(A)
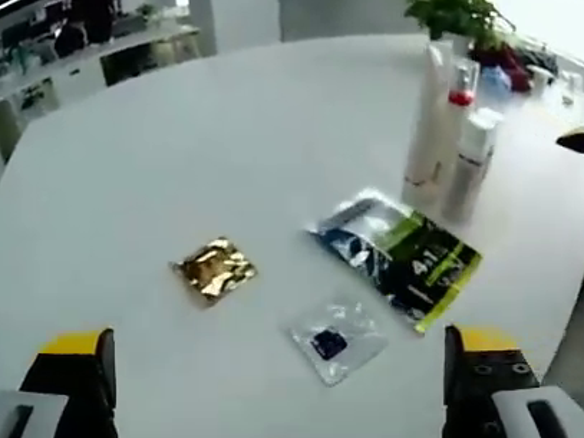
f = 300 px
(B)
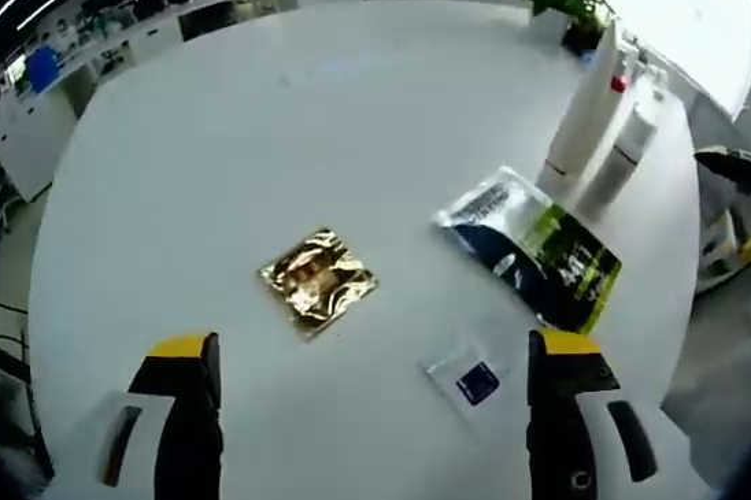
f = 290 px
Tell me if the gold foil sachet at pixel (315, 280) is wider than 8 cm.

No

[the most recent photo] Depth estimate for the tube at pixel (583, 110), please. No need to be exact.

17 cm

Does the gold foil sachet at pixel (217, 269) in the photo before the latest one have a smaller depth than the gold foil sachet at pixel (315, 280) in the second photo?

No

